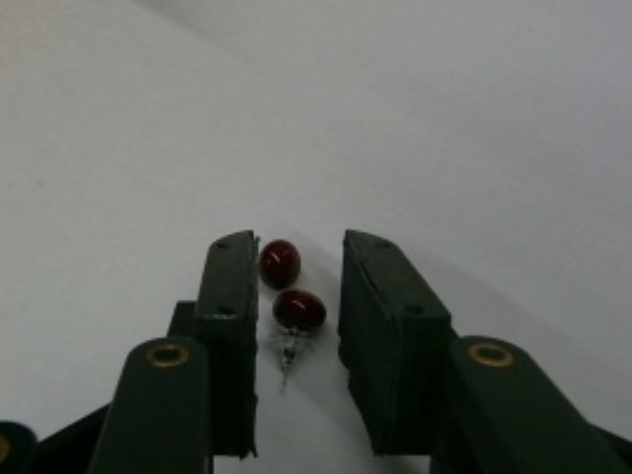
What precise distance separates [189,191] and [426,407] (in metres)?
0.086

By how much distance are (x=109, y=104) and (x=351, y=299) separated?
10.5 centimetres

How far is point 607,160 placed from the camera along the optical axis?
13.5cm

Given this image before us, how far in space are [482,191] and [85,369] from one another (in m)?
0.104

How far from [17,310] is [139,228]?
3.6 cm

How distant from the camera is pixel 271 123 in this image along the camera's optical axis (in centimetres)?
14.4

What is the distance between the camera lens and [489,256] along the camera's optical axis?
123mm

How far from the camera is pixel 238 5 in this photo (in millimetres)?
169

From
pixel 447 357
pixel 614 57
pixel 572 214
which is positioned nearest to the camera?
pixel 447 357

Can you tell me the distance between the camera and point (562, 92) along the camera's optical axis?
0.146 m

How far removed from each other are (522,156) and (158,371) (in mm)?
110

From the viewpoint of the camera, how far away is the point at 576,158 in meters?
0.135

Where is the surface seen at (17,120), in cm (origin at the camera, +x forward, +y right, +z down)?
(14.8, -9.2, -3.6)

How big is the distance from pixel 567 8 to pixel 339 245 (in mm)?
105

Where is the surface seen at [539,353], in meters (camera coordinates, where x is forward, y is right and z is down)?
(0.112, 0.046, 0.024)

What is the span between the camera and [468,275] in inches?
4.75

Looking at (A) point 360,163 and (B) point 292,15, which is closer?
(A) point 360,163

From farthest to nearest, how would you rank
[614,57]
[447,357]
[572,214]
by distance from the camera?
[614,57]
[572,214]
[447,357]

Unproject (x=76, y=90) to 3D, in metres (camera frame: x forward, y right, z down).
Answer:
(0.153, -0.076, -0.046)

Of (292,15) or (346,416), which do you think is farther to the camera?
(292,15)

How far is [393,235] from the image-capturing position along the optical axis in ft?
0.413

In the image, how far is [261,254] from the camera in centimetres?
11.6

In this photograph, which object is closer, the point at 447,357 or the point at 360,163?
the point at 447,357
